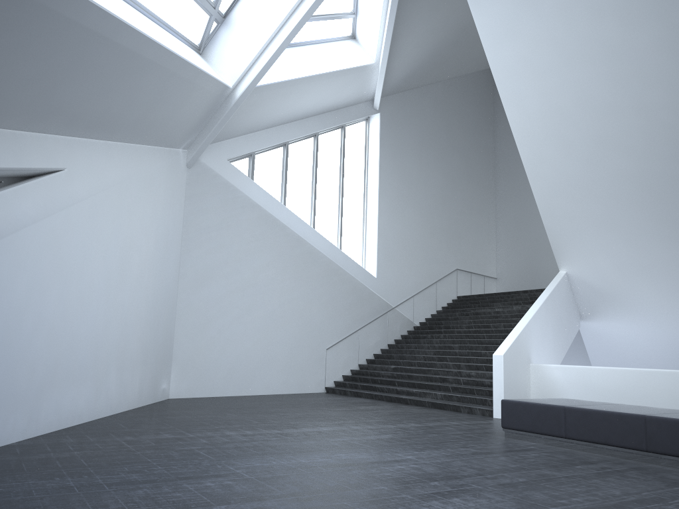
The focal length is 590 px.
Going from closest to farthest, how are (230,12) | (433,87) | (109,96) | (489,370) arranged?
(109,96) < (230,12) < (489,370) < (433,87)

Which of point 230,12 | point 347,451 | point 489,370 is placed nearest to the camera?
point 347,451

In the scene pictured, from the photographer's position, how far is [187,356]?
555 inches

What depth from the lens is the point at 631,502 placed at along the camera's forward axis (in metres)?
5.14

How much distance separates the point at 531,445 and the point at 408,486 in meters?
3.53

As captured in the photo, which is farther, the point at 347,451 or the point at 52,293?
the point at 52,293

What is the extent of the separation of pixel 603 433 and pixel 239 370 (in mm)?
9699

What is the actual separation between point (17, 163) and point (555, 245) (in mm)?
13550

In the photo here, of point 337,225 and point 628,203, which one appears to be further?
point 337,225

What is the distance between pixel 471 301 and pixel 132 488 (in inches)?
735

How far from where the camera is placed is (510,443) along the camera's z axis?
8.37 metres

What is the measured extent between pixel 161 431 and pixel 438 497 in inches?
187

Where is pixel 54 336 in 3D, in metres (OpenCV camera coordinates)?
(-3.87, 1.11, 7.99)

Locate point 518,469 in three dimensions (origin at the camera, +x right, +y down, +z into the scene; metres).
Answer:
(1.96, 2.36, 6.45)

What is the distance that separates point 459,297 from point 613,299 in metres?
7.62

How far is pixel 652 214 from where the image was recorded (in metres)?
12.9

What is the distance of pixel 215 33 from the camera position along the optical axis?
12.8 meters

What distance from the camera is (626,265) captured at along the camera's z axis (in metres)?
14.9

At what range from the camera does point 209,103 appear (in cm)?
1281

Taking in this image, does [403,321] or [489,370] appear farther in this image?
[403,321]

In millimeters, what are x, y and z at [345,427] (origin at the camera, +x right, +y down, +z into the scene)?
(91, 2802, 9501)

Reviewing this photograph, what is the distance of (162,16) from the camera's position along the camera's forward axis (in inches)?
414

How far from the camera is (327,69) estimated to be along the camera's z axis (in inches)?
635
